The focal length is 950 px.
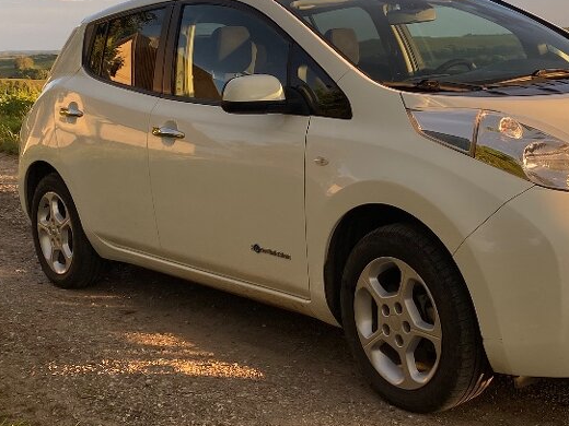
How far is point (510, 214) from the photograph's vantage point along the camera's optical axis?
3.36 metres

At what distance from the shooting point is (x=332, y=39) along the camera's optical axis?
14.4 feet

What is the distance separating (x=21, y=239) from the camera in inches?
331

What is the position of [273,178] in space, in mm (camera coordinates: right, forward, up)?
(-49, 4370, 159)

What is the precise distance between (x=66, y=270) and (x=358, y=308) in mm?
2915

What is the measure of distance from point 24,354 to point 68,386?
0.63 meters

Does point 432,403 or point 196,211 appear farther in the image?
point 196,211

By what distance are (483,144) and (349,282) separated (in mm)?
879

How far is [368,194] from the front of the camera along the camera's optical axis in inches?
151

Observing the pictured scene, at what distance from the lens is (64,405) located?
169 inches

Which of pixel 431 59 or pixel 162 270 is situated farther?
pixel 162 270

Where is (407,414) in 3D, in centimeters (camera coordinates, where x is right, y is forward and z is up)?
(50, 390, -81)

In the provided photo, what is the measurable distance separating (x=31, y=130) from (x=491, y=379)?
400 centimetres

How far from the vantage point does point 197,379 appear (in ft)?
14.7

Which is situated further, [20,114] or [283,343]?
[20,114]

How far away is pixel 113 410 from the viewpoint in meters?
4.19

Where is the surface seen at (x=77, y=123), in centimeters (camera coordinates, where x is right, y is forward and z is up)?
(-125, 601, 56)

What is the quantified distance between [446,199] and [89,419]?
1735mm

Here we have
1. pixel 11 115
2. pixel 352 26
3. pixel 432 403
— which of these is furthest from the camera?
pixel 11 115

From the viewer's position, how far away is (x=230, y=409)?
411 centimetres

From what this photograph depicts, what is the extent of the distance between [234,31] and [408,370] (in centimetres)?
199

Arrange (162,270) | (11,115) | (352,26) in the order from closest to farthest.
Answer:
(352,26) → (162,270) → (11,115)

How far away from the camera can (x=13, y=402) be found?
436 cm
